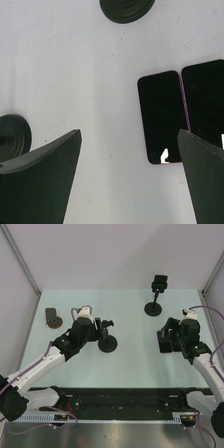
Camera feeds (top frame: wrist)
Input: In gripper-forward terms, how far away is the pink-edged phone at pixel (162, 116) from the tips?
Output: 9.8 centimetres
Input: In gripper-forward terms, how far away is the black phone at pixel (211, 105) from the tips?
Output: 9.9 centimetres
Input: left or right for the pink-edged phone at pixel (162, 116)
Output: right
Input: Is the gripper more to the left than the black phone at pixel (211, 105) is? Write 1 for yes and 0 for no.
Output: 1
